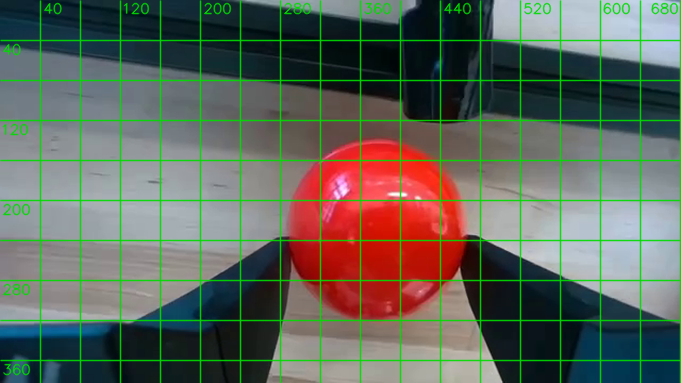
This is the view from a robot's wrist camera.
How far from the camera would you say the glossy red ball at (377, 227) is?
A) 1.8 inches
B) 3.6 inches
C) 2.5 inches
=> B) 3.6 inches
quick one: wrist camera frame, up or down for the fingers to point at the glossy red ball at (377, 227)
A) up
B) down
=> A) up
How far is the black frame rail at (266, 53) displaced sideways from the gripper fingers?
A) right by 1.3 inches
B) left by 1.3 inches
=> B) left by 1.3 inches
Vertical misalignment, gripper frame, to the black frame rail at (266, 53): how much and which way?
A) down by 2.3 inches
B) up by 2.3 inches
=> B) up by 2.3 inches
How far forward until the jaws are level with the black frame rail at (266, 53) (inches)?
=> 0.3 inches
